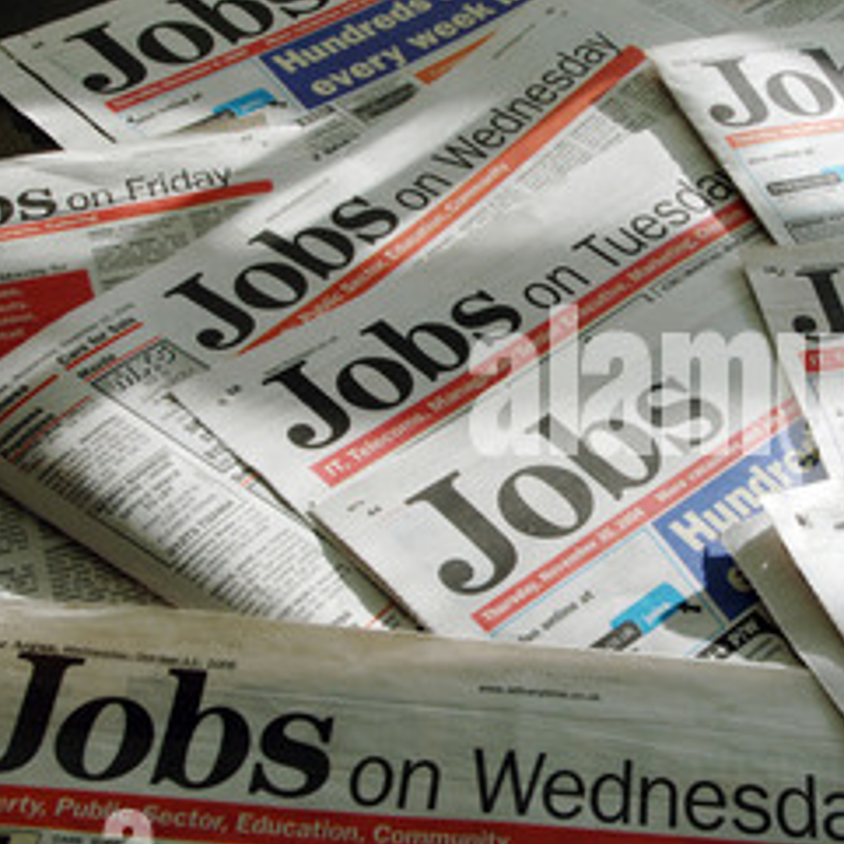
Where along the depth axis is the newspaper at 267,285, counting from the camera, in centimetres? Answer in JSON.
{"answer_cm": 73.6}
